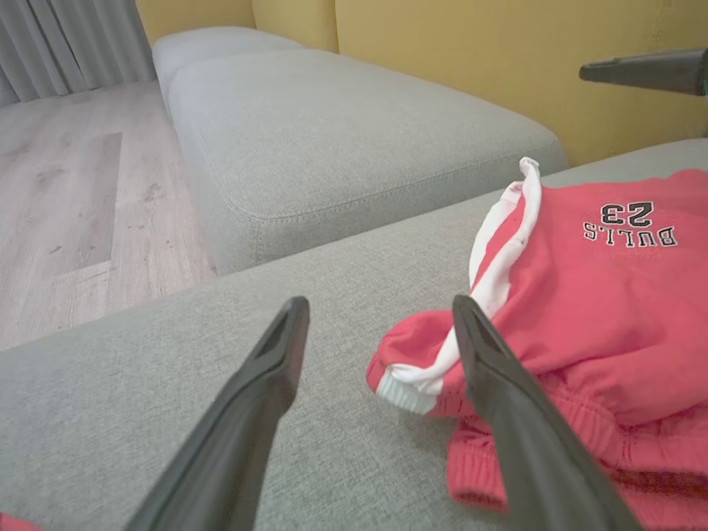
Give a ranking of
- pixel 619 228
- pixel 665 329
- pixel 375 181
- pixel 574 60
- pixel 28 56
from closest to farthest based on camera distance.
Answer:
1. pixel 665 329
2. pixel 619 228
3. pixel 375 181
4. pixel 574 60
5. pixel 28 56

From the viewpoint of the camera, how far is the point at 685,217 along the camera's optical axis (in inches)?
8.77

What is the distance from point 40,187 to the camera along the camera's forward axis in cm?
135.5

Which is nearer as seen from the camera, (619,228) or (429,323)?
(429,323)

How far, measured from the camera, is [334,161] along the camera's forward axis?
46.9cm

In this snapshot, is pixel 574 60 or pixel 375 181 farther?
pixel 574 60

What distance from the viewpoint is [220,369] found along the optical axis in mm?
196

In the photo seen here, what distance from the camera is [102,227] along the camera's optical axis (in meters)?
1.09

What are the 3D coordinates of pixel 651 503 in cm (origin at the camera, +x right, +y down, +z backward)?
(10.4, 8.3, -11.0)

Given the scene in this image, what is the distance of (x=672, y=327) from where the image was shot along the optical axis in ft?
0.46

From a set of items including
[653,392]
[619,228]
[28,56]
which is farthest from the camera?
[28,56]

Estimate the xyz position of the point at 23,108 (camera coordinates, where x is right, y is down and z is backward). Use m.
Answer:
(-2.119, -1.012, -2.387)

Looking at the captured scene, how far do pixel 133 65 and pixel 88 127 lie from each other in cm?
115.6

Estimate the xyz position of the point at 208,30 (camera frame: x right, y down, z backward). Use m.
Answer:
(-0.746, -1.209, -1.919)

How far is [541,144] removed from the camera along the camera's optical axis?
0.55 meters

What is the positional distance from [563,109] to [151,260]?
3.176 ft

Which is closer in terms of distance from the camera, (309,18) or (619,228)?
(619,228)

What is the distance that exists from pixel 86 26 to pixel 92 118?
3.341 feet

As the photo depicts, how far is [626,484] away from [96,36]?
349.1cm

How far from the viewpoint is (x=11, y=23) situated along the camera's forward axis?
7.638ft

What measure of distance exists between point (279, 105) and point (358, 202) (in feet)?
1.05

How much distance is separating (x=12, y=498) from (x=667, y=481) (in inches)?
10.49

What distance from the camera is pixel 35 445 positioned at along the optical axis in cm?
17.3
